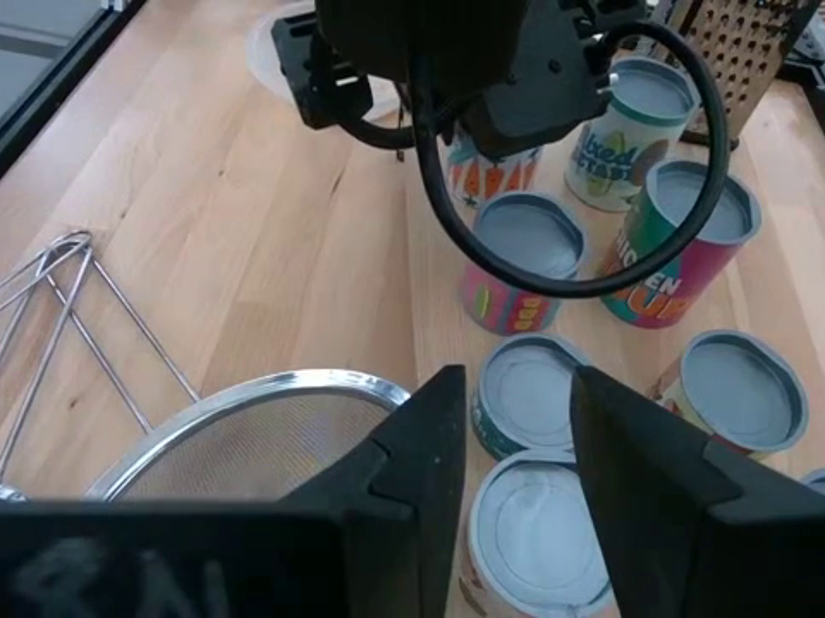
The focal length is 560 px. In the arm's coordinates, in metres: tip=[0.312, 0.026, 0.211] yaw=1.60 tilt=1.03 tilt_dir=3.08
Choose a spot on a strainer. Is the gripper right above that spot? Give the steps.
Strainer: pixel (238, 448)
Going straight down, the gripper lands at: (422, 610)
Error right in the picture ≈ -0.104 m
Error up in the picture ≈ 0.072 m
Picture right, in the arm's axes = (cos(yaw), sin(yaw)) = (cos(1.60), sin(1.60)) = (-0.029, 1.000)
Picture up, in the arm's axes = (-sin(yaw), cos(yaw)) = (-1.000, -0.029)
Move = error right · picture right + error up · picture up = -0.104 · (-0.029, 1.000) + 0.072 · (-1.000, -0.029) = (-0.069, -0.106) m
Target = tip + move = (0.312, 0.026) + (-0.069, -0.106) = (0.243, -0.080) m
Distance to move = √((-0.069)² + (-0.106)²) = 0.126 m
Lined up (within 0.02 m)? 0.126 ≥ 0.02, so no
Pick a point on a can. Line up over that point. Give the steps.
Can: pixel (628, 138)
Going straight down, the gripper lands at: (422, 610)
Error right in the picture ≈ 0.112 m
Error up in the picture ≈ 0.256 m
Picture right, in the arm's axes = (cos(yaw), sin(yaw)) = (cos(1.60), sin(1.60)) = (-0.029, 1.000)
Picture up, in the arm's axes = (-sin(yaw), cos(yaw)) = (-1.000, -0.029)
Move = error right · picture right + error up · picture up = 0.112 · (-0.029, 1.000) + 0.256 · (-1.000, -0.029) = (-0.259, 0.105) m
Target = tip + move = (0.312, 0.026) + (-0.259, 0.105) = (0.053, 0.131) m
Distance to move = √((-0.259)² + 0.105²) = 0.279 m
Lined up to begin with (within 0.02 m)? 0.279 ≥ 0.02, so no
